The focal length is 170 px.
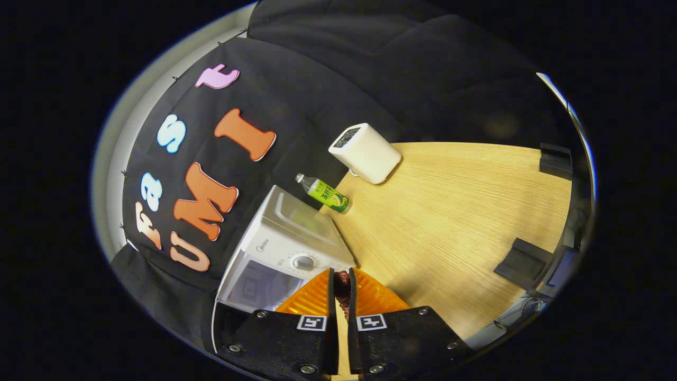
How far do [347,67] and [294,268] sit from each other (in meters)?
0.949

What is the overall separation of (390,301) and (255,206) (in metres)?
0.803

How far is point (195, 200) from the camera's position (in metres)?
0.621

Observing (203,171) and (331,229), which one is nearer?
(331,229)

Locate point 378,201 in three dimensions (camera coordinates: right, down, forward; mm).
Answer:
(113, 25, 495)

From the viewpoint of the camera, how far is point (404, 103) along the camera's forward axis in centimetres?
68.4

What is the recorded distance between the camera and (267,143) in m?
0.706

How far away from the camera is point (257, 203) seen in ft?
2.456

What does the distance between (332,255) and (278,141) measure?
2.125 feet

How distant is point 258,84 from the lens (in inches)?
23.75

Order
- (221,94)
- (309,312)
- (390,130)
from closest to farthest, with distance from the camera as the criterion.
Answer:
(309,312), (221,94), (390,130)

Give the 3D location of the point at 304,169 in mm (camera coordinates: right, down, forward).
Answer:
(-174, -137, 791)

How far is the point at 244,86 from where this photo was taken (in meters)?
0.581

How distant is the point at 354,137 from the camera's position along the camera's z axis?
1.414ft

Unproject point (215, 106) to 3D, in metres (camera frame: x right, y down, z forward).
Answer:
(-0.624, -0.498, 0.557)

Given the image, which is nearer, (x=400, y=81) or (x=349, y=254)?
(x=349, y=254)

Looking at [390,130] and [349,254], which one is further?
[390,130]

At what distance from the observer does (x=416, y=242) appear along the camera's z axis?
306mm

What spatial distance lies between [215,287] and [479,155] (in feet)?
5.315

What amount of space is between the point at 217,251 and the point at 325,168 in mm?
822

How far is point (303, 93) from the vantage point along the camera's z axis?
2.247 feet

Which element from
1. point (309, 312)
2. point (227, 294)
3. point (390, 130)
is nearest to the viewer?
point (309, 312)

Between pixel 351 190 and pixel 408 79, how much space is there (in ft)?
2.018
